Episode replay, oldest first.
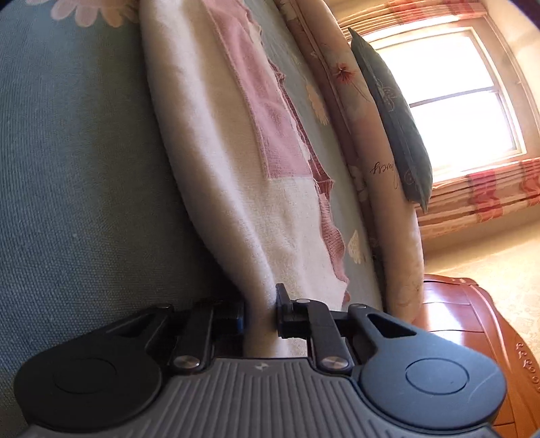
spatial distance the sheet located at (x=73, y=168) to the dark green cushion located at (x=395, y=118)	34 inches
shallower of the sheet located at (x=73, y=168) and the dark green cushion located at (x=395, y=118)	the sheet
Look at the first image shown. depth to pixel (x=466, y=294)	40 inches
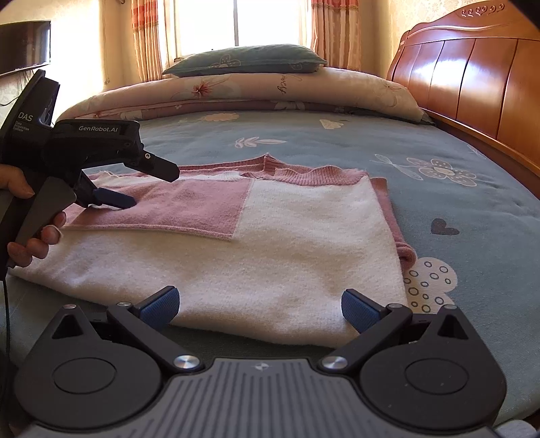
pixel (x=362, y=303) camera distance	4 inches
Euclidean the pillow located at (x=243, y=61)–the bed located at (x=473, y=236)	40 inches
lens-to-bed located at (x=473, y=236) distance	9 inches
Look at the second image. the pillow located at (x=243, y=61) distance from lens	34 inches
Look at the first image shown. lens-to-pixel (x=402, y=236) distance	28 inches
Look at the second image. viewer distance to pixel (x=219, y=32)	78 inches
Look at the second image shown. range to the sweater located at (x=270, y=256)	8 inches
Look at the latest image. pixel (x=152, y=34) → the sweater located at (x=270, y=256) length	114 inches
